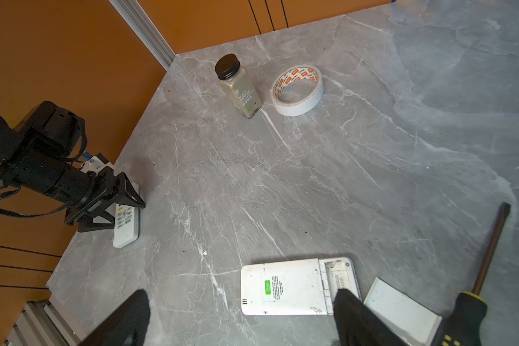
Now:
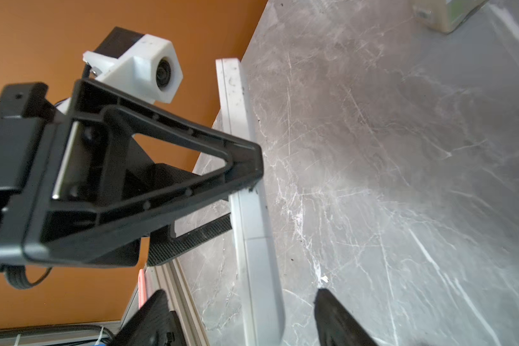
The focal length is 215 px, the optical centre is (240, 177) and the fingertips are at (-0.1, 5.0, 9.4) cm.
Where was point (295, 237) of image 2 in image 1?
[185, 236]
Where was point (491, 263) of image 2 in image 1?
[270, 211]
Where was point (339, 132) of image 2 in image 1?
[208, 165]
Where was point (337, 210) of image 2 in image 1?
[209, 209]
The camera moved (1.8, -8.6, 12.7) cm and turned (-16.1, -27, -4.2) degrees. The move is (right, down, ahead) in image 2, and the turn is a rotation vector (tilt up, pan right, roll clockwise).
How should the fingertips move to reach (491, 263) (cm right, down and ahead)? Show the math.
Match in image 1: (270, 211)
Lens distortion: small
With the camera's turn undone = (270, 211) rotated by (16.1, 27, 4.2) degrees = (389, 157)
Disparity in y = 157 - 263 = -106 px
Pixels from centre = 157 - 177 = -20 px
Depth = (focal length × move down - pixels from centre × move ahead) / disparity = (215 × (-8.6) - (-20) × 12.7) / (-106) = (-1849 - (-254)) / (-106) = -1595 / (-106) = 15.0 cm
Right of the camera ≈ 17.6 cm
Down from the camera ≈ 5.7 cm
Offset = (right, down, depth) - fingertips = (17.6, 5.7, 15.0) - (-0.1, 5.0, 9.4) = (17.7, 0.7, 5.6) cm
If I closed now, would that point be between the fingertips? no
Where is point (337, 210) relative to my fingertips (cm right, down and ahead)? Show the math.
Match in image 1: (209, 209)
Lens distortion: small
With the camera's turn undone = (209, 209) rotated by (16.1, 27, 4.2) degrees = (314, 149)
Disparity in y = 149 - 210 = -61 px
Pixels from centre = 149 - 177 = -28 px
Depth = (focal length × move down - pixels from centre × move ahead) / disparity = (215 × (-8.6) - (-28) × 12.7) / (-61) = (-1849 - (-355.6)) / (-61) = -1493.4 / (-61) = 24.5 cm
Right of the camera ≈ 11.1 cm
Down from the camera ≈ 3.5 cm
Offset = (right, down, depth) - fingertips = (11.1, 3.5, 24.5) - (-0.1, 5.0, 9.4) = (11.2, -1.5, 15.1) cm
If I closed now, would that point be between the fingertips? no
